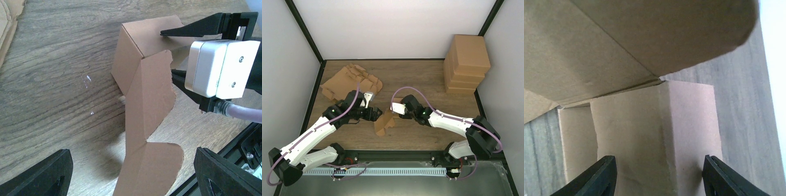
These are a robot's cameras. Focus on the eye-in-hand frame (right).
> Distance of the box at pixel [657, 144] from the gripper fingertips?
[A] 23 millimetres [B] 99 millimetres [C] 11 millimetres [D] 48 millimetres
[A]
